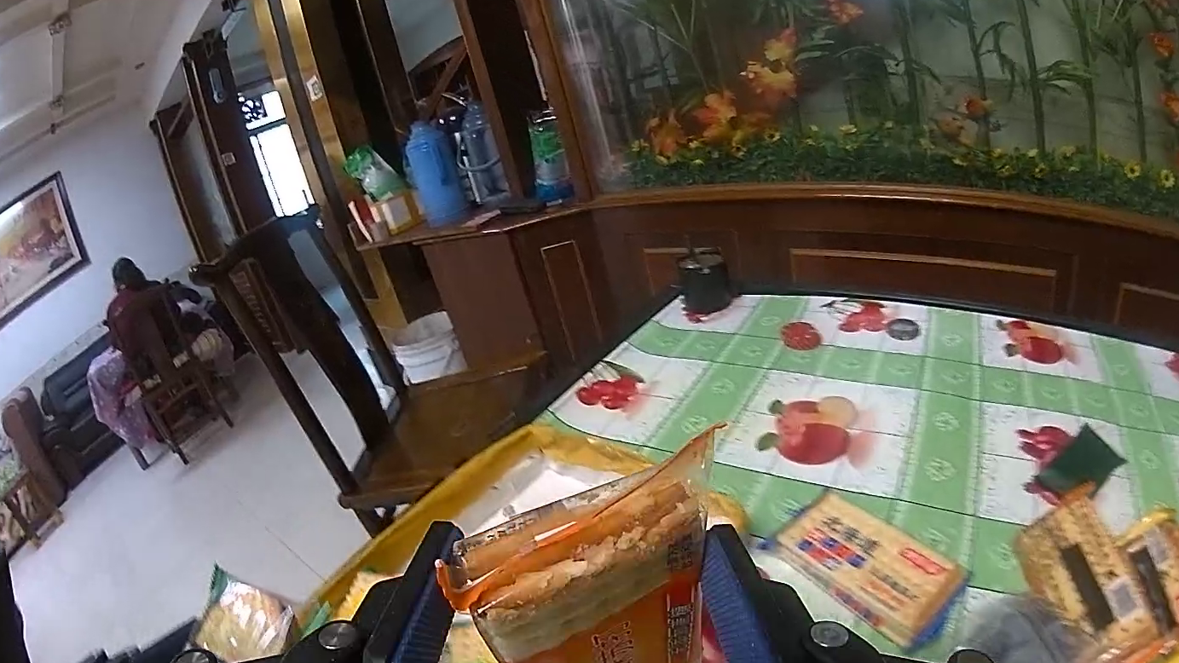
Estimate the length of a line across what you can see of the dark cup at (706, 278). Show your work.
Real size ≈ 6.2 cm
Opposite edges: (678, 287), (729, 272)
Size in pixels = sqrt((729 - 678)^2 + (287 - 272)^2) = 53 px
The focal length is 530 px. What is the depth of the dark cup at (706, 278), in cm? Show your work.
Depth = focal length * real size / size in pixels = 530 * 6.2 / 53 = 62.0 cm
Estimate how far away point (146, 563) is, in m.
1.71
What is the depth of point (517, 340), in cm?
165.7
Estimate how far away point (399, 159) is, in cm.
192.0
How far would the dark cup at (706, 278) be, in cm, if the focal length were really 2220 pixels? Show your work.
Depth = focal length * real size / size in pixels = 2220 * 6.2 / 53 = 259.7 cm
